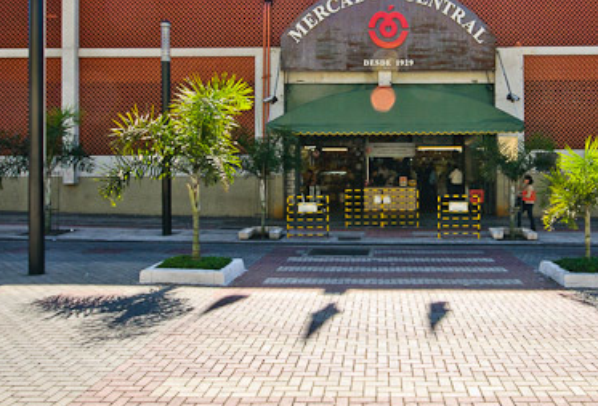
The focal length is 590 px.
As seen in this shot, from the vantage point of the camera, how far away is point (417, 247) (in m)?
16.1

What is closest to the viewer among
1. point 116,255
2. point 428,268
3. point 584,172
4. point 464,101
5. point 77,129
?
point 584,172

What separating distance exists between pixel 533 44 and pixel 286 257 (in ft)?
44.0

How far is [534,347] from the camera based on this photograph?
7.13 metres

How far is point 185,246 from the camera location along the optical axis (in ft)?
54.4

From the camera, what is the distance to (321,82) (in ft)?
72.5

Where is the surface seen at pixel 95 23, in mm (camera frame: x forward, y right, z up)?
(23563, -7726, 7006)

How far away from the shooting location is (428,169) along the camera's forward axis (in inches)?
909

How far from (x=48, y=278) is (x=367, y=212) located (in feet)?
37.7

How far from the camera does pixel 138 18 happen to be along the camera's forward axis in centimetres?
2330

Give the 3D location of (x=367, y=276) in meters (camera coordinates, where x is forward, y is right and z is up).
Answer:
(12.08, 1.44, -1.48)

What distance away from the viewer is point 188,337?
813 centimetres

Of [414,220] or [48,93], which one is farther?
[48,93]

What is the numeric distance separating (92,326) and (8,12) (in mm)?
19698

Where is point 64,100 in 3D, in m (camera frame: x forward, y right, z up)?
(23.40, -8.62, 3.95)

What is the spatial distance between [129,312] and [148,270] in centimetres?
226

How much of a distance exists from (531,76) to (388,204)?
24.6ft

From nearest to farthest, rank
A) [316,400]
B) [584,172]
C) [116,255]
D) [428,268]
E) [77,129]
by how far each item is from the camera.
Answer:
[316,400] → [584,172] → [428,268] → [116,255] → [77,129]

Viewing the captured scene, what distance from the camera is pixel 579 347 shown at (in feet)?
23.2

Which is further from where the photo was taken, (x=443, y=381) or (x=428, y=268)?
(x=428, y=268)

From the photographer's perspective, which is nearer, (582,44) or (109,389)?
(109,389)

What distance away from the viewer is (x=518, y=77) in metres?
20.9

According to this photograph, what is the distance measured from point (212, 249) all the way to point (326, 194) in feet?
27.0
